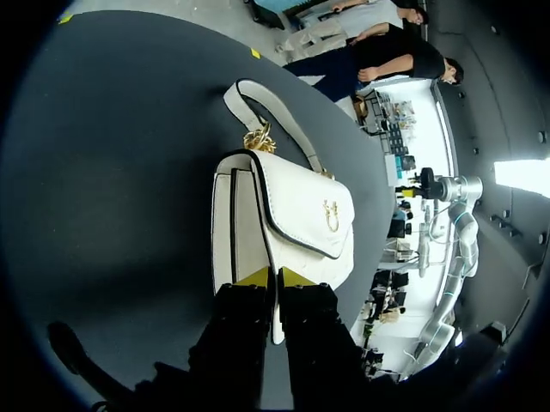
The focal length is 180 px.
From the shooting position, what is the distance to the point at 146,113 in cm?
10.3

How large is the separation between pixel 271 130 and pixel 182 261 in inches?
7.21

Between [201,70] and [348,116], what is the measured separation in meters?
0.543

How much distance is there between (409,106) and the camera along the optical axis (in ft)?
11.127

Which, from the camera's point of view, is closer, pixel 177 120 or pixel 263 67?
pixel 177 120

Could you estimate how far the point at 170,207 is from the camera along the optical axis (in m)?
0.122

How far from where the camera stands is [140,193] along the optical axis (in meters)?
0.103

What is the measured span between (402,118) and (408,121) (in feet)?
0.650

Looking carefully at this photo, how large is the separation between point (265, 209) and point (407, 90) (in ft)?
18.769

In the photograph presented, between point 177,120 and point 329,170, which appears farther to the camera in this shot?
point 329,170

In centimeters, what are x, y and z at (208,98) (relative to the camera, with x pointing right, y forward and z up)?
(-6.5, 14.8, 10.4)

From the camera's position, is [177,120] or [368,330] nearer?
[177,120]

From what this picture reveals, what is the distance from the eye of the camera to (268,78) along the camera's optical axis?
221 mm

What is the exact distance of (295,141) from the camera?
0.257 m

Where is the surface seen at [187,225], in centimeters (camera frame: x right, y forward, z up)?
(-6.9, 13.2, -1.6)

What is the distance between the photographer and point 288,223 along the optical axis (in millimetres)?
117

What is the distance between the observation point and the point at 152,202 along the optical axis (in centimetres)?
11.0
